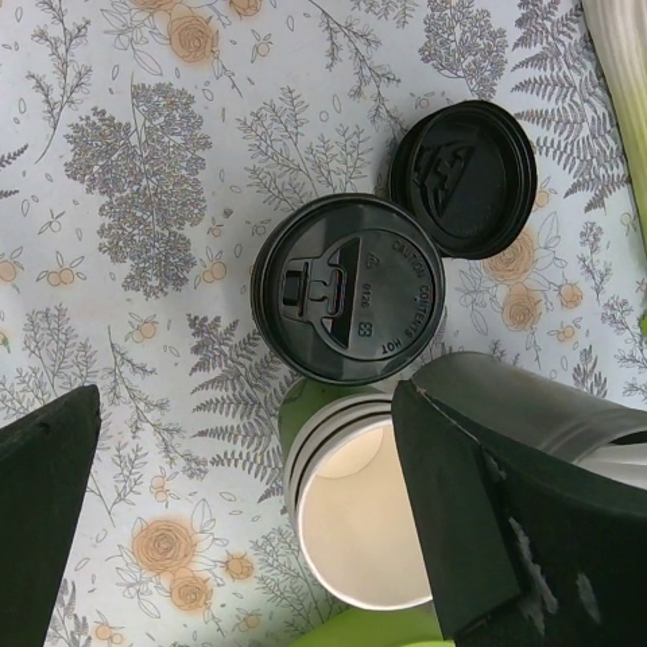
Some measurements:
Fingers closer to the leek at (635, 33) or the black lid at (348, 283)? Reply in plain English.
Should be the black lid.
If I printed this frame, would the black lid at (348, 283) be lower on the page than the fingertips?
No.
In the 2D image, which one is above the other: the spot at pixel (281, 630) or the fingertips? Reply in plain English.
The fingertips appear above the spot at pixel (281, 630) in the 2D image.
